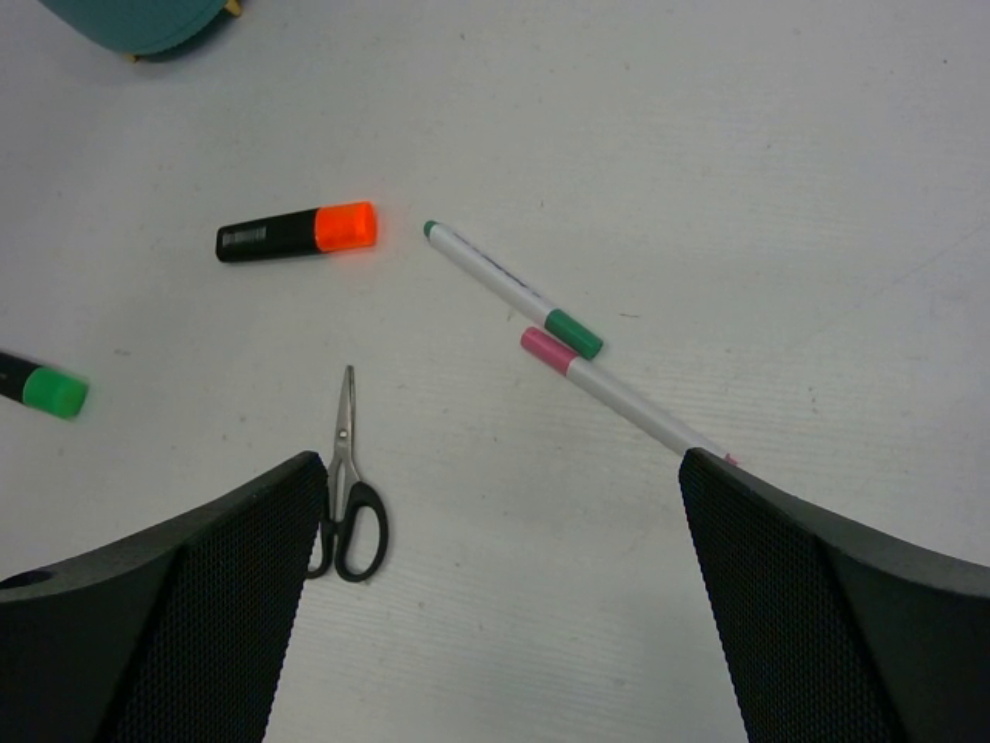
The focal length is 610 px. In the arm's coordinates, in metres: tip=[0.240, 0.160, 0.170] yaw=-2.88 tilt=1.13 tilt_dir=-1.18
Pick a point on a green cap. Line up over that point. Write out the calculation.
Green cap: pixel (56, 393)
Where the gripper would land: (592, 489)
Error right in the picture ≈ -0.329 m
Error up in the picture ≈ 0.062 m
Picture right, in the arm's axes = (cos(yaw), sin(yaw)) = (cos(-2.88), sin(-2.88)) = (-0.966, -0.259)
Picture up, in the arm's axes = (-sin(yaw), cos(yaw)) = (0.259, -0.966)
Move = error right * picture right + error up * picture up = -0.329 * (-0.966, -0.259) + 0.062 * (0.259, -0.966) = (0.334, 0.025) m
New position = tip + move = (0.240, 0.160) + (0.334, 0.025) = (0.574, 0.185) m
Length of the move = sqrt(0.334^2 + 0.025^2) = 0.335 m
Lined up before the move (within 0.02 m)? 0.335 >= 0.02, so no
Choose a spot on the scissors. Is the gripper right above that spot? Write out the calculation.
Scissors: pixel (359, 494)
Where the gripper would land: (592, 489)
Error right in the picture ≈ -0.124 m
Error up in the picture ≈ -0.001 m
Picture right, in the arm's axes = (cos(yaw), sin(yaw)) = (cos(-2.88), sin(-2.88)) = (-0.966, -0.259)
Picture up, in the arm's axes = (-sin(yaw), cos(yaw)) = (0.259, -0.966)
Move = error right * picture right + error up * picture up = -0.124 * (-0.966, -0.259) + (-0.001) * (0.259, -0.966) = (0.120, 0.033) m
New position = tip + move = (0.240, 0.160) + (0.120, 0.033) = (0.360, 0.193) m
Length of the move = sqrt(0.120^2 + 0.033^2) = 0.124 m
Lined up (within 0.02 m)? 0.124 >= 0.02, so no
